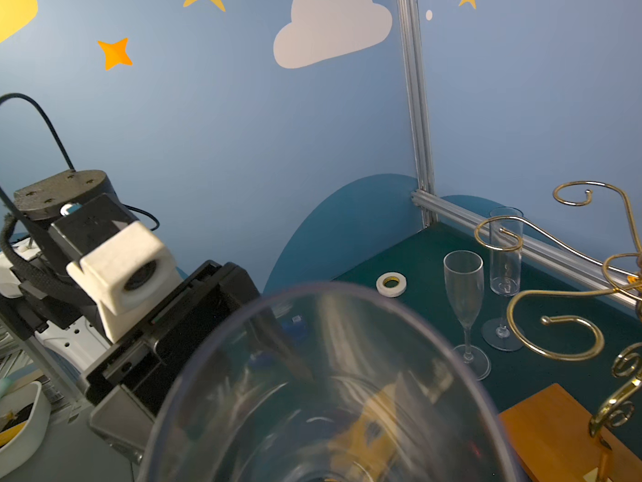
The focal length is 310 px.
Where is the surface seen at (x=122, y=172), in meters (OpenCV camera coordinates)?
(-0.411, -0.134, 0.622)

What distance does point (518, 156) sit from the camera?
2.116ft

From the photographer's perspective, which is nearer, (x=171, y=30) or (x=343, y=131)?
(x=171, y=30)

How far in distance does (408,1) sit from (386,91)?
7.58 inches

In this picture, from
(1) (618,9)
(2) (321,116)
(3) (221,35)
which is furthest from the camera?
(2) (321,116)

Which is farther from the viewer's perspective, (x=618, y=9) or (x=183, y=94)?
(x=183, y=94)

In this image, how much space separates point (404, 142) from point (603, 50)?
1.509 feet

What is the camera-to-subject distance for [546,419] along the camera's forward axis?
1.543 feet

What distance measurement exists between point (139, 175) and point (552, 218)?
0.862m

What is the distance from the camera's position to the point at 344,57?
71.7 cm

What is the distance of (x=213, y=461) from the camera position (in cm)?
7.9

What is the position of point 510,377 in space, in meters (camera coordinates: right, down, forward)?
(0.319, 0.211, 0.548)

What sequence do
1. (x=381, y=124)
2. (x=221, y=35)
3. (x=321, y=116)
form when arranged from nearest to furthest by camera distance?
(x=221, y=35) < (x=321, y=116) < (x=381, y=124)

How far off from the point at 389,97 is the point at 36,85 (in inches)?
29.65

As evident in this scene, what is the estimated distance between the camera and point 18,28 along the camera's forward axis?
0.485 m

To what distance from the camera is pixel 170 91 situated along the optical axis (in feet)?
1.978

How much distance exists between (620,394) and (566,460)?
170mm

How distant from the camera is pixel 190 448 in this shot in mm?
76

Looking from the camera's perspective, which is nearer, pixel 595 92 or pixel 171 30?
pixel 595 92

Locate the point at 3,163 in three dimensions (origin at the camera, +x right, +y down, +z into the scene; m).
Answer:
(-0.580, -0.133, 0.544)

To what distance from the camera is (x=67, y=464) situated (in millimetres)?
622

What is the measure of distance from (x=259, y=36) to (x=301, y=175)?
305 millimetres

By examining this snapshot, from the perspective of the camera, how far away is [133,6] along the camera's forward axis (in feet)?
1.744
